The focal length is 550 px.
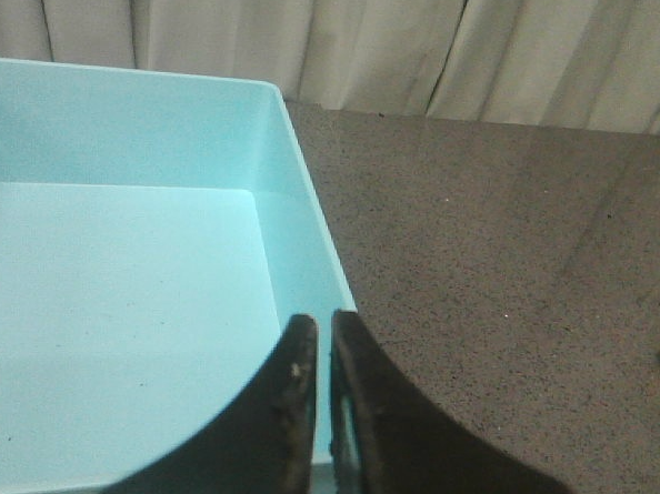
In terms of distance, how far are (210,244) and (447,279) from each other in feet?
0.629

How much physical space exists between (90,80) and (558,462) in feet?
1.309

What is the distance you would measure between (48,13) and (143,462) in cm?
46.2

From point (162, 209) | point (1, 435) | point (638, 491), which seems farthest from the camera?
point (162, 209)

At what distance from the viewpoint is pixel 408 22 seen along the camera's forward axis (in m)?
0.599

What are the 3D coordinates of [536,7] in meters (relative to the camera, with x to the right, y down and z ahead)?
(0.242, -0.283, 0.642)

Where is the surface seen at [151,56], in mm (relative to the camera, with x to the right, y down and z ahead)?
(-191, -205, 579)

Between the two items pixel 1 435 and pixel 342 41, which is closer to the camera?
pixel 1 435

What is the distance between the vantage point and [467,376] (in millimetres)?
372

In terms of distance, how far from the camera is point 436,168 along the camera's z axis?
0.595 meters

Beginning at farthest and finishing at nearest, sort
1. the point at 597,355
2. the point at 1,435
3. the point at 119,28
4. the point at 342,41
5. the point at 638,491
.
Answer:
the point at 342,41 > the point at 119,28 > the point at 597,355 > the point at 638,491 > the point at 1,435

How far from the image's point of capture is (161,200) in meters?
0.452

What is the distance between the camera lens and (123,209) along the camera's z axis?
43.5 centimetres

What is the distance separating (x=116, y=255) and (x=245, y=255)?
92 mm

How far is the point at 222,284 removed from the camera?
39.1cm

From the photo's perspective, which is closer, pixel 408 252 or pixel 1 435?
pixel 1 435

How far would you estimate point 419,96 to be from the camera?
2.201 feet

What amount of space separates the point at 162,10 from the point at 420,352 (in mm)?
424

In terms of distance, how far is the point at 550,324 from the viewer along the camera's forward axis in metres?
0.429

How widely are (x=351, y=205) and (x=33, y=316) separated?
0.274 m

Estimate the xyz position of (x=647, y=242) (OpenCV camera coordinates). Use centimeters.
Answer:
(31.5, -0.5, 55.5)

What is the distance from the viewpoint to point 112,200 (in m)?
0.440

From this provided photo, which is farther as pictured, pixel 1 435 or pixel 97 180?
pixel 97 180
